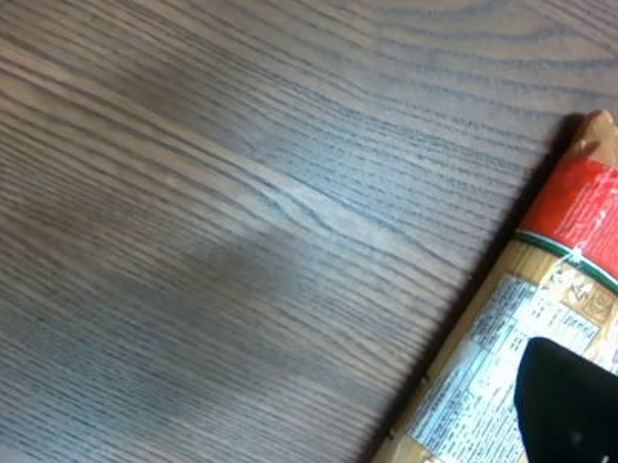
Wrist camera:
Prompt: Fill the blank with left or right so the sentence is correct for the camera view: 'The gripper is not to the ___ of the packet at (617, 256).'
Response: right

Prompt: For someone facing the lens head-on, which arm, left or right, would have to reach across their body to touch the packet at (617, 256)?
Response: right

